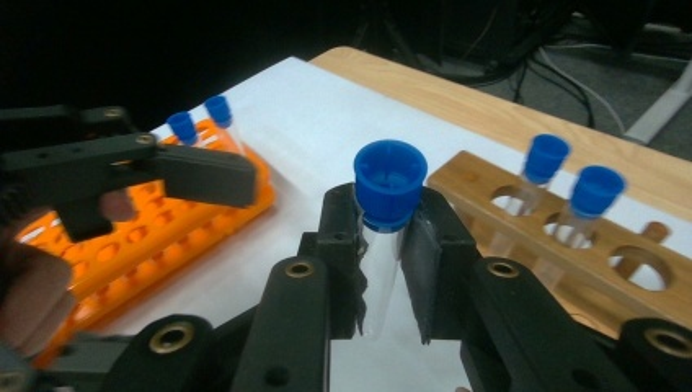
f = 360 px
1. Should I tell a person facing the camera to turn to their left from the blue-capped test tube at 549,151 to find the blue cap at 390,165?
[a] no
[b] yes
[a]
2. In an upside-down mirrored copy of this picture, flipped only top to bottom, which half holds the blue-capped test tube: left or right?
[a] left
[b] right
[b]
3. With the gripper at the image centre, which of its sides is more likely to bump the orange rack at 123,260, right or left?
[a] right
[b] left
[b]
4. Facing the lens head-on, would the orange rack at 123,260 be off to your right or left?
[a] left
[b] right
[b]
